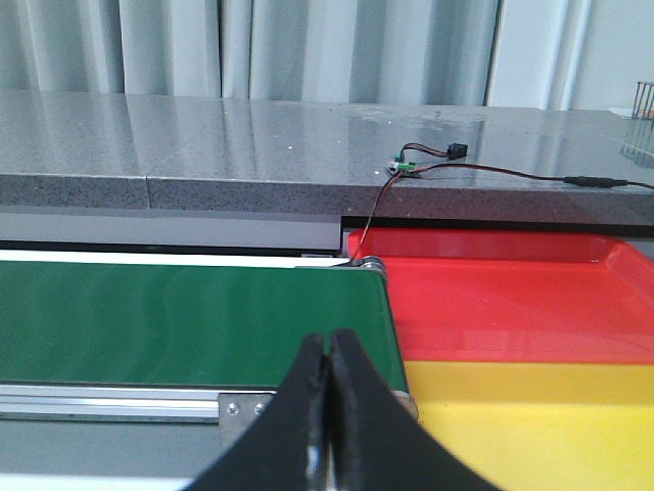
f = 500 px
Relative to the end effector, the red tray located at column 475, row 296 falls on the right.
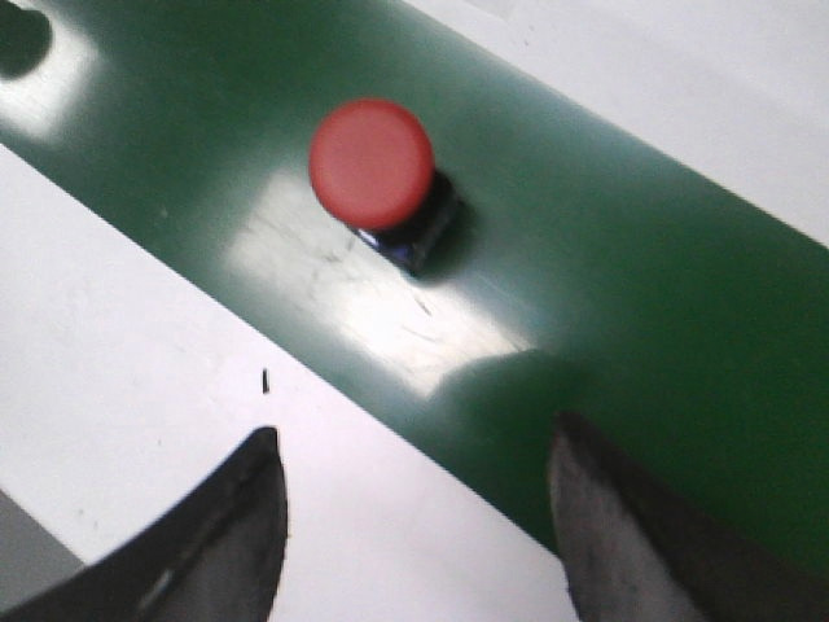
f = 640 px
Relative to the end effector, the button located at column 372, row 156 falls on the left.
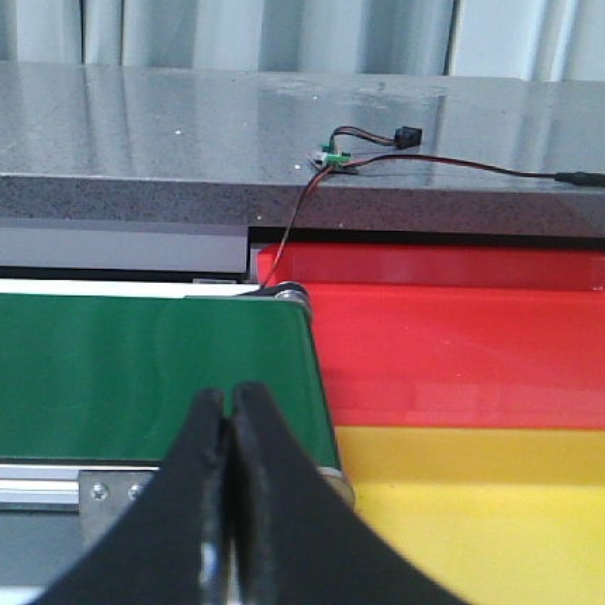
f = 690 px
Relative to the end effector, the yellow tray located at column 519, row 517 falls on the right.
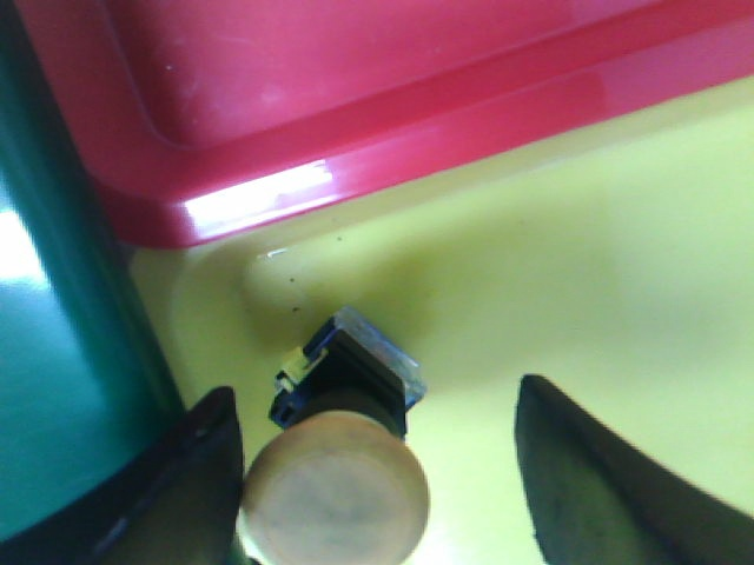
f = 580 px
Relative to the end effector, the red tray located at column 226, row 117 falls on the left.
